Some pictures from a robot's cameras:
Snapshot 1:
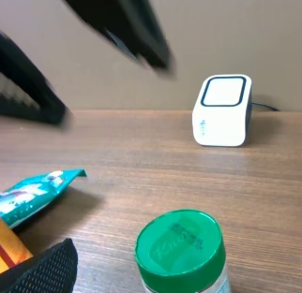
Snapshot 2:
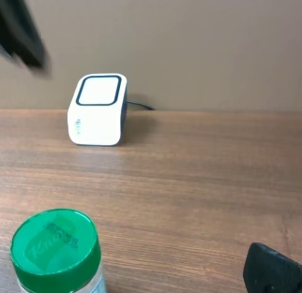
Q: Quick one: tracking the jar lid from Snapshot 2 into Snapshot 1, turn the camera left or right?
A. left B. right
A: B
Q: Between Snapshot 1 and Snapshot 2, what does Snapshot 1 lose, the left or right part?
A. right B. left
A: A
